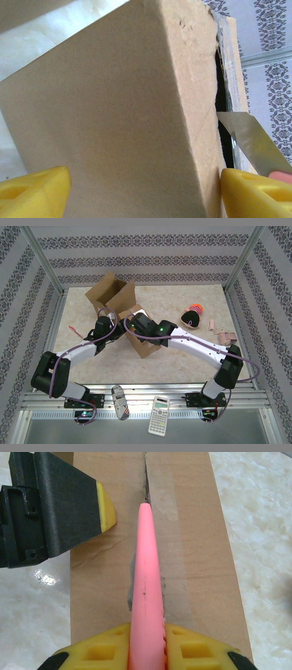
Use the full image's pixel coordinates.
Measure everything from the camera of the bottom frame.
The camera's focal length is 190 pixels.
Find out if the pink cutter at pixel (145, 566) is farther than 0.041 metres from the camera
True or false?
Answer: True
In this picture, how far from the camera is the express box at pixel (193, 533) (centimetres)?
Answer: 16.2
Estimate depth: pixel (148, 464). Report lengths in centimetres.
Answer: 17.5
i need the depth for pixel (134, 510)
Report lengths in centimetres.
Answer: 15.9
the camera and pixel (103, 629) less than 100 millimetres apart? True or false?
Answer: False
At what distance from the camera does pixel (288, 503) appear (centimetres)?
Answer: 40.2
